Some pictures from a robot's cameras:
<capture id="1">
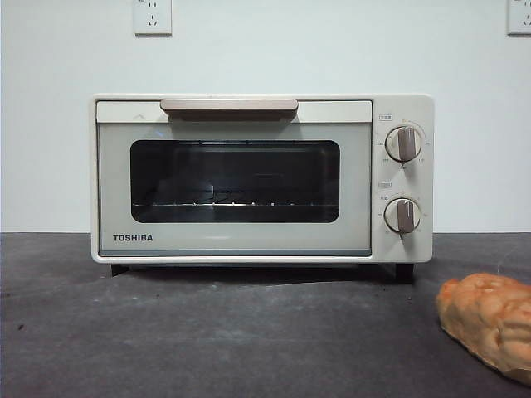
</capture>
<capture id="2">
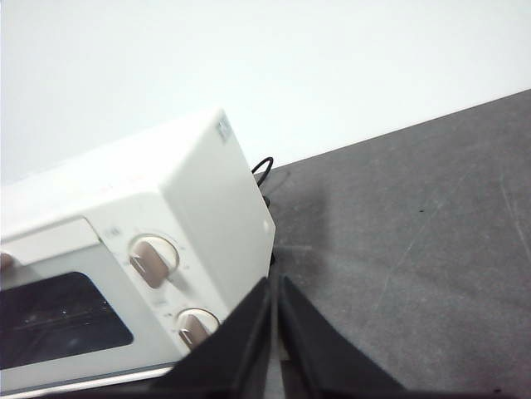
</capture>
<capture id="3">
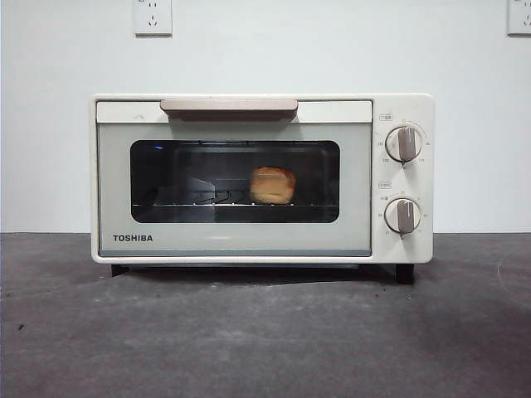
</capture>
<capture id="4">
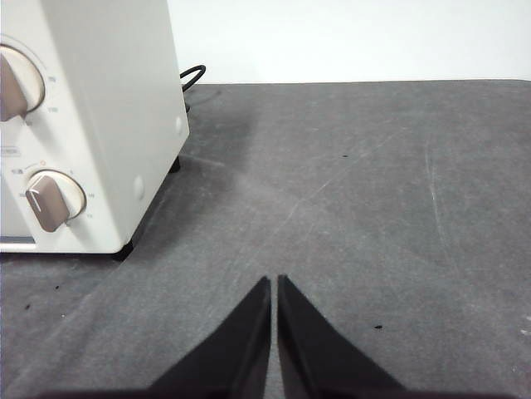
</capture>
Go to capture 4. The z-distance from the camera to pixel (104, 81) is 9.4 in.
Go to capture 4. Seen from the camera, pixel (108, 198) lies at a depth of 9.8 in.
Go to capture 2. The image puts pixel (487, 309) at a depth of 12.6 in.
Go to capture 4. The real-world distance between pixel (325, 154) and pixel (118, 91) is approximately 10.2 in.
